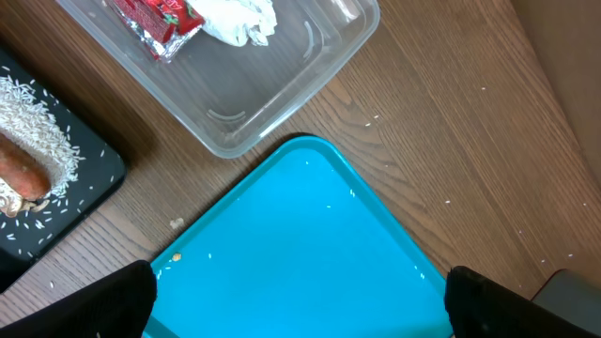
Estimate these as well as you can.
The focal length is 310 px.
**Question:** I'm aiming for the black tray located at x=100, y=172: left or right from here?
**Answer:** left

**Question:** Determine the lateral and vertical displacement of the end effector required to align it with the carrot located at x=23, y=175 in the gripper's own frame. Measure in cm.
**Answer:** left: 25.4 cm, down: 5.3 cm

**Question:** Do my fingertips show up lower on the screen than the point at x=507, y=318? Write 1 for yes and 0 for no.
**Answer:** 0

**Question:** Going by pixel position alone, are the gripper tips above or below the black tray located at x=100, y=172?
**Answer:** below

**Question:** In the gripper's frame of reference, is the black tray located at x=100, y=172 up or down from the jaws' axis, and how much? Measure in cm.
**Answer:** down: 6.1 cm

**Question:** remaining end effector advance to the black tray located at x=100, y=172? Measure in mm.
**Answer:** 196 mm

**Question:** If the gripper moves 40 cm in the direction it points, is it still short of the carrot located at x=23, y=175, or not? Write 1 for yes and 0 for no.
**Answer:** 0

